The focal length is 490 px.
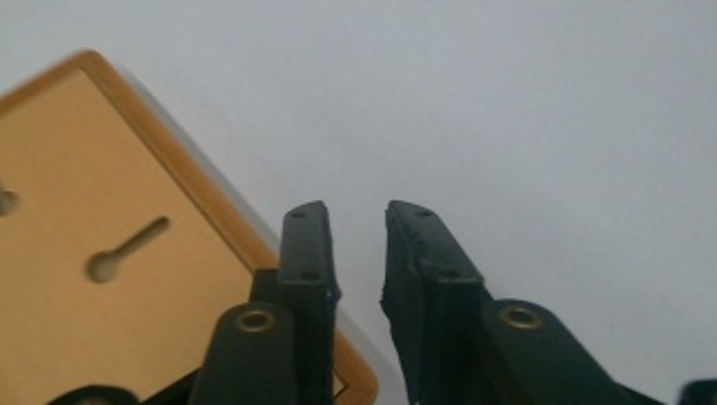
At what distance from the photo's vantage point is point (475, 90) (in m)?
0.217

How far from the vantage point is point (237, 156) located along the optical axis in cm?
19.6

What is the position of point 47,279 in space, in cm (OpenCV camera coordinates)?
(-10.1, 2.5, 14.8)

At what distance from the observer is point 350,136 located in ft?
0.666

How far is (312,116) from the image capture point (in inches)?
8.12

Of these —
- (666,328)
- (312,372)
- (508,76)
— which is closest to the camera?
(312,372)

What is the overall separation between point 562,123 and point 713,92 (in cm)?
7.0

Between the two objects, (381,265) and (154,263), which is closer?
(154,263)

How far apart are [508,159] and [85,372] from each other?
17.0 cm

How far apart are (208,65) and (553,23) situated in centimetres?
16.3

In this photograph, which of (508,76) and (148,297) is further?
(508,76)

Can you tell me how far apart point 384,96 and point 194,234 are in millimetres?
103

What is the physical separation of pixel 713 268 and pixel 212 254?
0.587 ft

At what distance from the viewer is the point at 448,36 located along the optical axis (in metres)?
0.230

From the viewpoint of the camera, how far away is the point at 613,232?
0.190m

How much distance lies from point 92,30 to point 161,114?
0.064m

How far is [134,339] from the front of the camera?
141 millimetres

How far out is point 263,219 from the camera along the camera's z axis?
0.184m

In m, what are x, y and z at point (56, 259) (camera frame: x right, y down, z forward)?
(-0.099, 0.019, 0.151)

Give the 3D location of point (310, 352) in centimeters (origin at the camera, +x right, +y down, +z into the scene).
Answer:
(-0.7, 2.3, 7.2)

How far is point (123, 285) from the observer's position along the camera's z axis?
148 mm

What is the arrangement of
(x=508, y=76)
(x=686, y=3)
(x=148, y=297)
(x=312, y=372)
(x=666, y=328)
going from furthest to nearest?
(x=686, y=3)
(x=508, y=76)
(x=666, y=328)
(x=148, y=297)
(x=312, y=372)

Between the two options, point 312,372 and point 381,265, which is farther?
point 381,265
